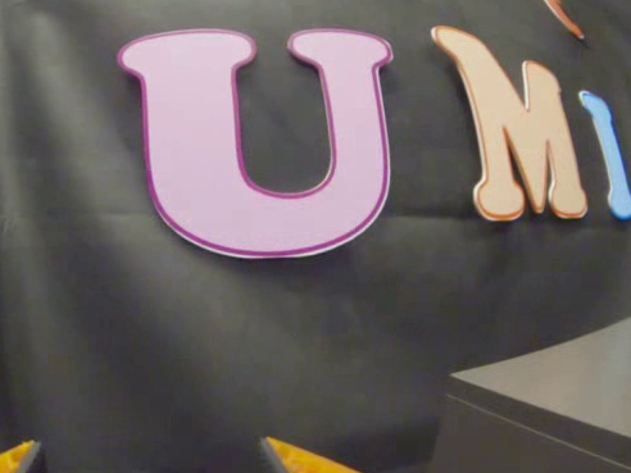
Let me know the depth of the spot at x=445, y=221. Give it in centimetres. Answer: 38.3 cm
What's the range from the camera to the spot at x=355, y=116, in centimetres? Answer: 36.3 cm
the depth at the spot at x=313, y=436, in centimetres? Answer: 30.7 cm
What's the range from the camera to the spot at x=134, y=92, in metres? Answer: 0.302 m
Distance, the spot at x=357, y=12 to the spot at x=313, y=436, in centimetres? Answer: 46.6 cm
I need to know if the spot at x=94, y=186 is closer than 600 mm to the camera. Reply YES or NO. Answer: YES
